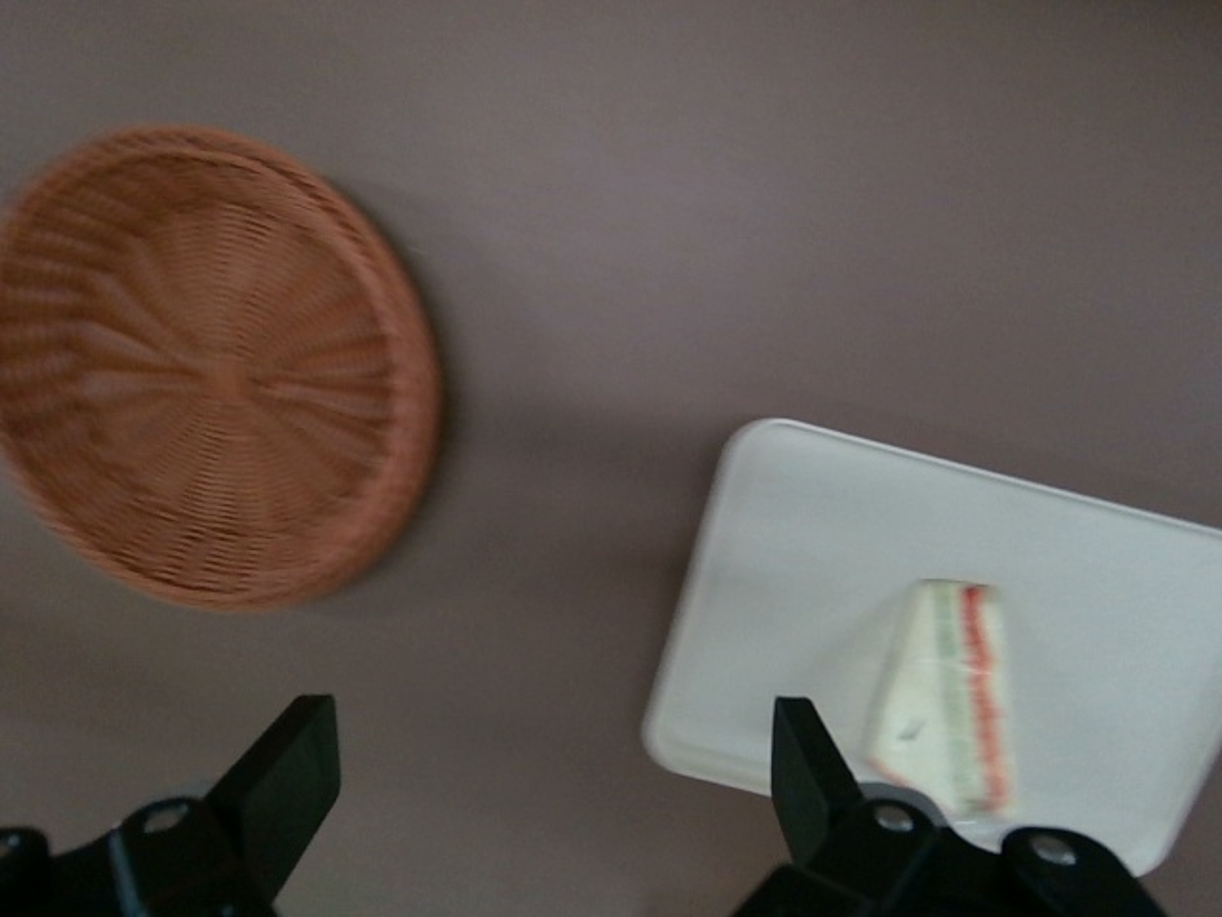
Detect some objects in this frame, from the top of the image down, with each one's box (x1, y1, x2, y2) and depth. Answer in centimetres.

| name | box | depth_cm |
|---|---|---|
| brown wicker basket | [0, 128, 439, 609] | 49.1 |
| white plastic tray | [643, 420, 1222, 873] | 49.6 |
| white sandwich | [867, 581, 1016, 818] | 45.8 |

